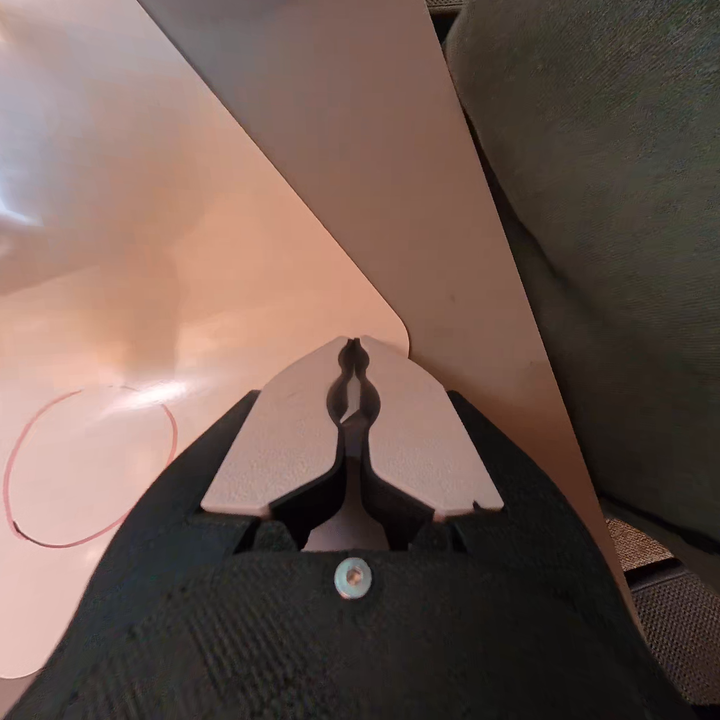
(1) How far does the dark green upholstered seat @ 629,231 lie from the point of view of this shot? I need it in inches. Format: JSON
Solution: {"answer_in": 4.2}
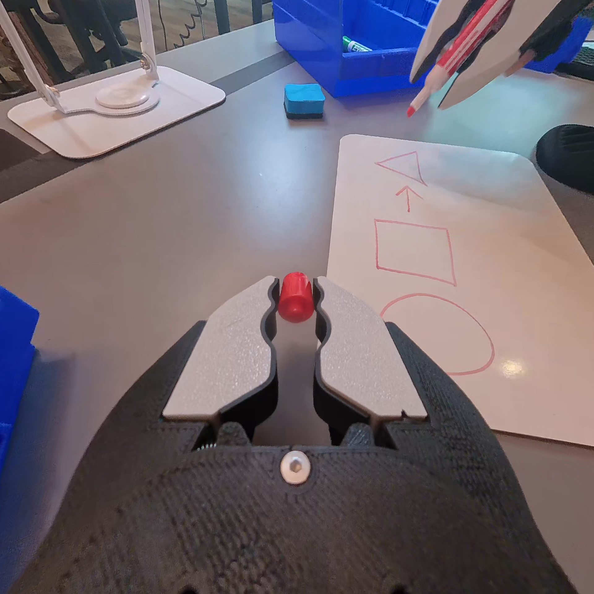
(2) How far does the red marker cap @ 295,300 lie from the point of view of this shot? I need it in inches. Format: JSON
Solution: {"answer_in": 4.7}
